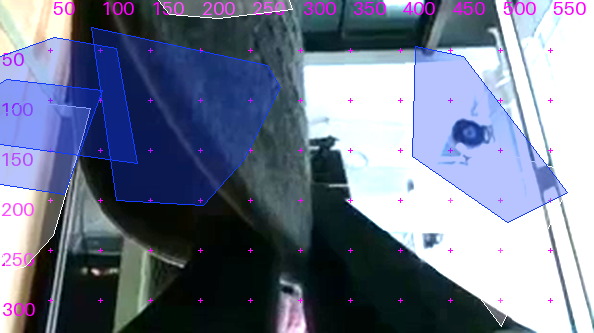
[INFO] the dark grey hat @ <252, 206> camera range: 0.08 m.
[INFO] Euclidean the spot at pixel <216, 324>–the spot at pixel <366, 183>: 4.33 m.
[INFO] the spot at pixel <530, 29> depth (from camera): 4.09 m.
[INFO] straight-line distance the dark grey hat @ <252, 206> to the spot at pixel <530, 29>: 4.38 m.
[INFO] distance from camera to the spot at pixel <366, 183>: 4.37 m.
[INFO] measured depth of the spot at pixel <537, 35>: 4.05 m.
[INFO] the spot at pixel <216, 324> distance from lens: 0.06 m.
